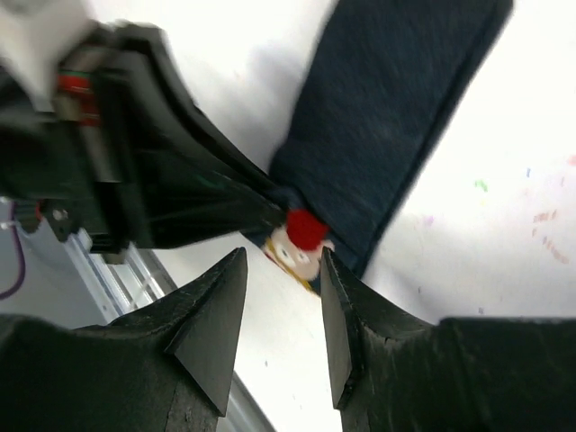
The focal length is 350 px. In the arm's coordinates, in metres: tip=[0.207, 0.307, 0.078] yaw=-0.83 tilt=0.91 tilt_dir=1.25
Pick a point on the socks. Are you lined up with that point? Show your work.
Socks: pixel (396, 108)
Where the gripper would land if it went straight down: (347, 235)
Offset right in the image: about 0.025 m
Offset up in the image: about 0.069 m
Image right, in the arm's axes = (cos(yaw), sin(yaw)) = (cos(-0.83), sin(-0.83)) = (0.675, -0.738)
Image up, in the arm's axes = (-sin(yaw), cos(yaw)) = (0.738, 0.675)
Move = offset right * image right + offset up * image up = 0.025 * (0.675, -0.738) + 0.069 * (0.738, 0.675) = (0.068, 0.028) m
New position = tip + move = (0.207, 0.307) + (0.068, 0.028) = (0.275, 0.335) m
Distance to move = sqrt(0.068^2 + 0.028^2) = 0.074 m
Lined up (within 0.02 m)? 0.074 >= 0.02, so no
